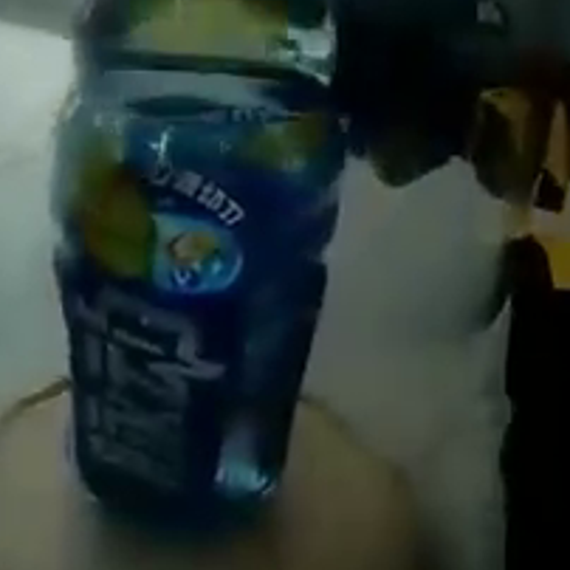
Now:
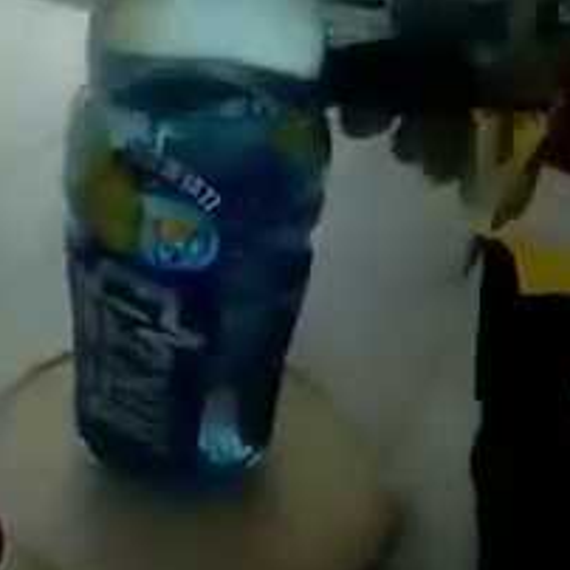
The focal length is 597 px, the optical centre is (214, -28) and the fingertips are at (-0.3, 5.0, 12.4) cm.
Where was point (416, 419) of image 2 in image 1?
[430, 440]
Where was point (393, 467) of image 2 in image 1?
[409, 492]
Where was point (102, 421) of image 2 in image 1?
[106, 464]
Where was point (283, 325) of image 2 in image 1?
[299, 347]
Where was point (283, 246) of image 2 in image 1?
[304, 261]
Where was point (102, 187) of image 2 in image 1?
[104, 206]
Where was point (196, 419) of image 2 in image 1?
[214, 453]
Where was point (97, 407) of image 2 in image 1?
[100, 449]
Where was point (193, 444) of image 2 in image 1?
[210, 479]
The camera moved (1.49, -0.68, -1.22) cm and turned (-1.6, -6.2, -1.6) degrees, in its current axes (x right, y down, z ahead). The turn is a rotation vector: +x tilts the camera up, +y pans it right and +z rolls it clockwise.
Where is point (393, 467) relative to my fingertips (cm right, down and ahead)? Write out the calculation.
Same point in image 1: (409, 492)
Lens distortion: significant, but it mostly cancels in the depth
With the camera's turn undone = (409, 492) rotated by (1.6, 6.2, 1.6) degrees = (463, 490)
Parallax in x = 463 - 393 = 70 px
Pixels from centre = 463 - 214 = 249 px
Depth = (focal length × move right - pixels from centre × move ahead) / parallax = (597 × 1.49 - 249 × (-1.22)) / 70 = (889.53 - (-303.78)) / 70 = 1193.31 / 70 = 17.0 cm
Right of the camera ≈ 7.2 cm
Down from the camera ≈ 19.9 cm
From the fingertips = (right, down, depth) - fingertips = (7.2, 19.9, 17.0) - (-0.3, 5.0, 12.4) = (7.5, 14.9, 4.6) cm
Between the fingers? no
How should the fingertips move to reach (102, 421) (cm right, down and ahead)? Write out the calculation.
Same point in image 1: (106, 464)
Lens distortion: significant, but it mostly cancels in the depth
With the camera's turn undone = (106, 464) rotated by (1.6, 6.2, 1.6) degrees = (160, 428)
Parallax in x = 160 - 102 = 58 px
Pixels from centre = 160 - 214 = -54 px
Depth = (focal length × move right - pixels from centre × move ahead) / parallax = (597 × 1.49 - (-54) × (-1.22)) / 58 = (889.53 - 65.88) / 58 = 823.65 / 58 = 14.2 cm
Right of the camera ≈ -3.4 cm
Down from the camera ≈ 13.8 cm
From the fingertips = (right, down, depth) - fingertips = (-3.4, 13.8, 14.2) - (-0.3, 5.0, 12.4) = (-3.1, 8.8, 1.8) cm
Between the fingers? no
